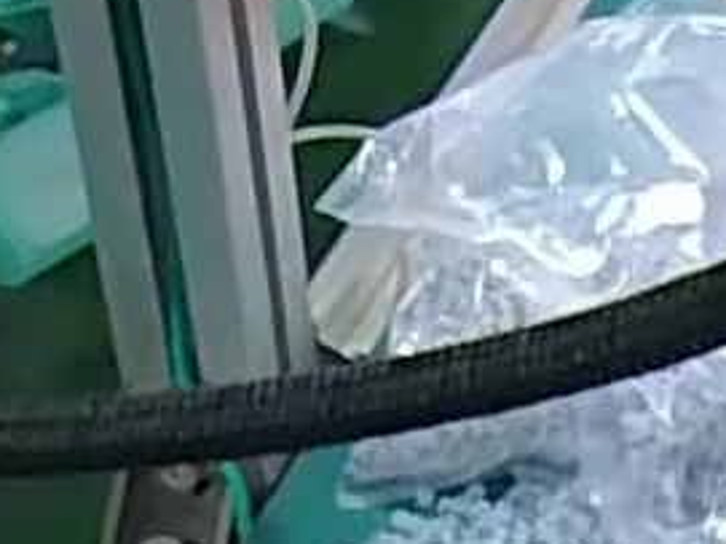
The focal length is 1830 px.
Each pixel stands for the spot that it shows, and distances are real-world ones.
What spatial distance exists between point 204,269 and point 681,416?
13.1 centimetres

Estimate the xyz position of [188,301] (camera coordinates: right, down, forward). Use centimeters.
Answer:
(-4.5, 0.8, 48.0)

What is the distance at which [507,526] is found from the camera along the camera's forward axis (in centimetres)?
48.6

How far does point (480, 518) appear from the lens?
491 millimetres

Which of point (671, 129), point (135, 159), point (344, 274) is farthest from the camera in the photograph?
point (344, 274)

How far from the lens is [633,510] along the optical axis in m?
0.47

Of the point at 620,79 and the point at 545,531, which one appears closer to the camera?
the point at 545,531

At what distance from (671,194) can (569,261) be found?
0.03m

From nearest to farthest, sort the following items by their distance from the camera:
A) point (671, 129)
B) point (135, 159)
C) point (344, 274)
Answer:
point (135, 159), point (671, 129), point (344, 274)

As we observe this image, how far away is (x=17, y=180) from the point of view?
24.25 inches

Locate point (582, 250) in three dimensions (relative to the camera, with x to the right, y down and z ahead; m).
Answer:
(0.060, -0.006, 0.496)

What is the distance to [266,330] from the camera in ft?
1.59

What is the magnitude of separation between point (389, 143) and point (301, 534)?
143 millimetres

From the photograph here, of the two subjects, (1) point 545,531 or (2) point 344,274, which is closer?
(1) point 545,531

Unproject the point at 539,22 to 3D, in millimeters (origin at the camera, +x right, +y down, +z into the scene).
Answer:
(86, -121, 893)

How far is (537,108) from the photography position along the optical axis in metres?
0.55

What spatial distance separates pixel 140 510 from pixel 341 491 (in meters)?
0.06

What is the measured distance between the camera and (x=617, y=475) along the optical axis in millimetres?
476

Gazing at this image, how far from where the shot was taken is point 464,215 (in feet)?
1.74

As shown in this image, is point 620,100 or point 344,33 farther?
point 344,33

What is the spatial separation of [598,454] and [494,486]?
0.109 feet

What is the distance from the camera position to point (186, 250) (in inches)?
18.70

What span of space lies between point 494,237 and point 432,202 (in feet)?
0.17
